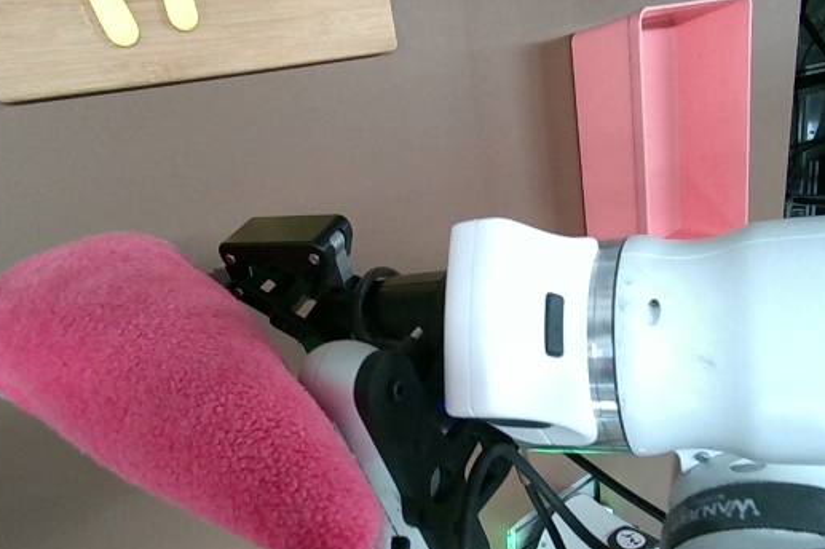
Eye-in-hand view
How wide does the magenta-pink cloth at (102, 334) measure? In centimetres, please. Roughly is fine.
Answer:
about 5 centimetres
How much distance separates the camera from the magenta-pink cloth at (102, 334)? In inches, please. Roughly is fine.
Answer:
about 6 inches
